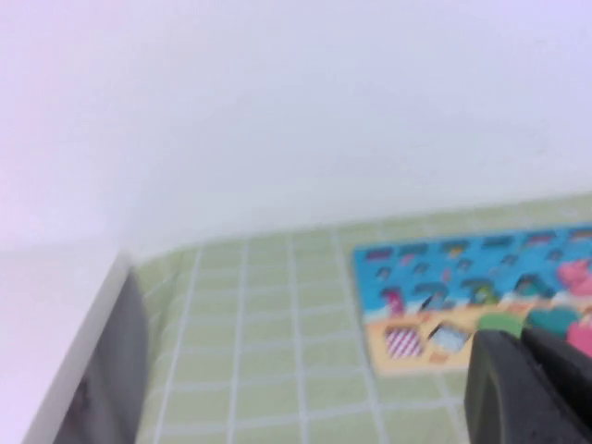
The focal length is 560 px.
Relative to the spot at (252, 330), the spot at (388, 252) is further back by 78 millimeters.
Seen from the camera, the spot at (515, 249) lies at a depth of 543 millimeters.
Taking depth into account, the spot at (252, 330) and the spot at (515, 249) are 263 millimeters apart.
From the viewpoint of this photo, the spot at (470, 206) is 653 millimeters away.
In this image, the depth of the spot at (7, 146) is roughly 612 millimeters.
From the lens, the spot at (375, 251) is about 571 millimeters away.
